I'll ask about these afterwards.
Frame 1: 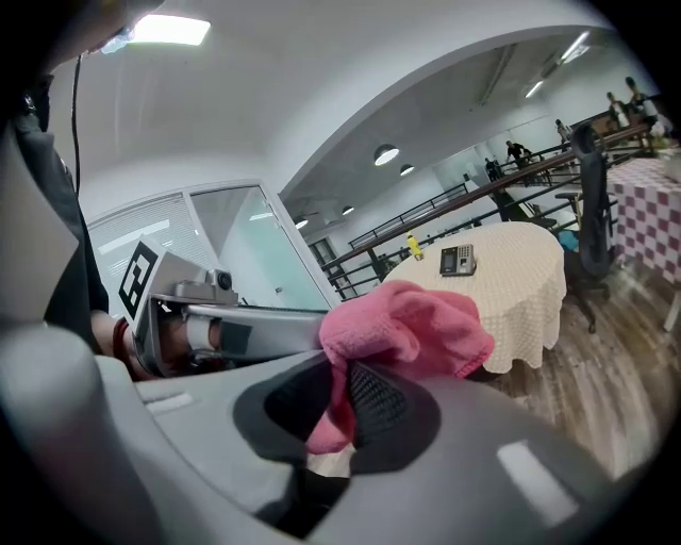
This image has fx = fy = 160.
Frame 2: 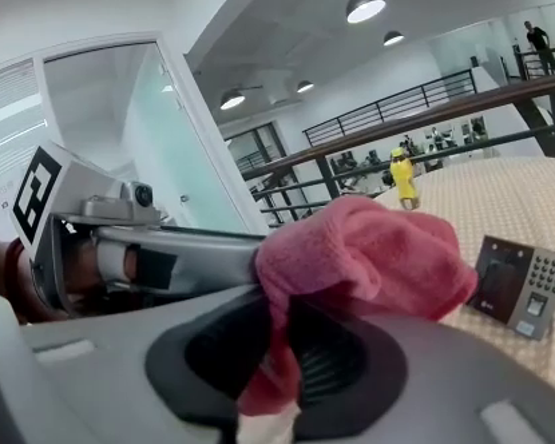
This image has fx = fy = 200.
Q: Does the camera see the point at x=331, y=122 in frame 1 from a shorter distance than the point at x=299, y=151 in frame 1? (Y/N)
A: Y
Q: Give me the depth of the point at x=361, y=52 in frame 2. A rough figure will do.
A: Looks like 13 feet.
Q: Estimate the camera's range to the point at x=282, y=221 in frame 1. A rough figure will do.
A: Looks like 7 feet.
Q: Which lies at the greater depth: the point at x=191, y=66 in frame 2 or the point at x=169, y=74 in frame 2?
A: The point at x=191, y=66 in frame 2, it's more distant.
